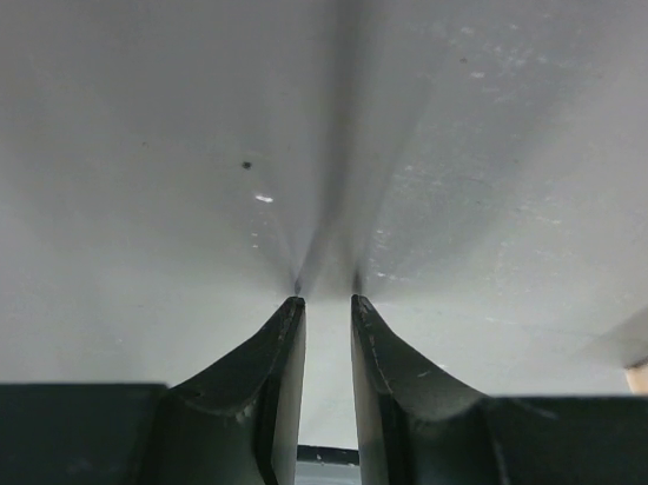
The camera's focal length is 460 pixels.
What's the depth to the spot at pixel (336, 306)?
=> 15.8 centimeters
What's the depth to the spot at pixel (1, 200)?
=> 11.8 centimeters
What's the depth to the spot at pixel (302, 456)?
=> 33.0 centimeters
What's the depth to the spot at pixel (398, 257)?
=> 13.4 centimeters
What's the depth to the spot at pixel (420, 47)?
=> 8.3 centimeters
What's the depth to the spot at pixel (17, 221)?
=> 12.5 centimeters
